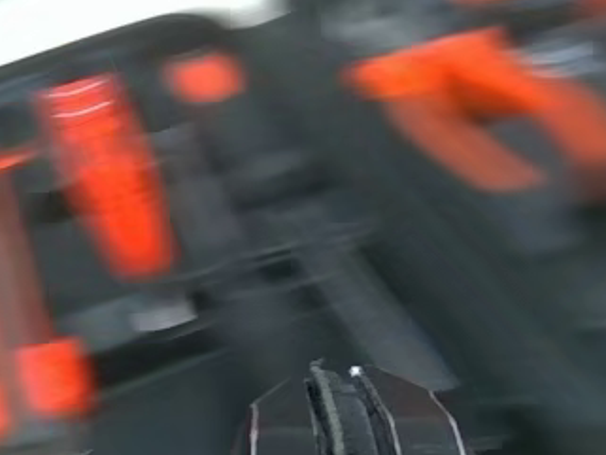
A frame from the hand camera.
**What's the distance from my viewpoint to the surface at (176,170)?
Options: 348 millimetres | 234 millimetres**
234 millimetres

**Range to the surface at (533,51)?
Options: 252 millimetres | 117 millimetres | 55 millimetres**
252 millimetres

**What's the range from the camera to the surface at (586,408)?
Options: 238 millimetres | 148 millimetres**
148 millimetres

**Is the surface at (89,337) more in the foreground than the surface at (550,355)?
Options: Yes | No**
No

**So how far is the surface at (586,408) from the surface at (274,204)?
Options: 103 millimetres | 181 millimetres**
103 millimetres

**Straight-line distance, the surface at (176,170) to the surface at (525,286)?
Options: 115 millimetres | 223 millimetres**
115 millimetres

**distance camera the surface at (525,286)
Options: 172 millimetres | 110 millimetres**
172 millimetres

**How far is the surface at (274,204) from me, looking through this camera?
Options: 67 millimetres | 99 millimetres | 146 millimetres | 215 millimetres**
215 millimetres

